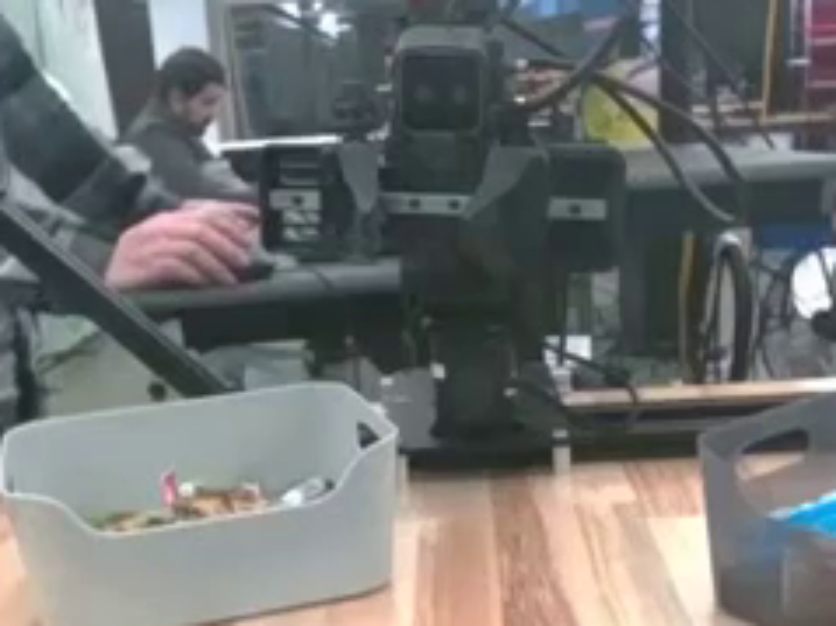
Depth of the grey bin at 215,568 from the viewer? Roughly is fine. -> about 55 cm
Looking at the picture, what's the actual width of the grey bin at 215,568? Roughly is fine. -> about 18 cm
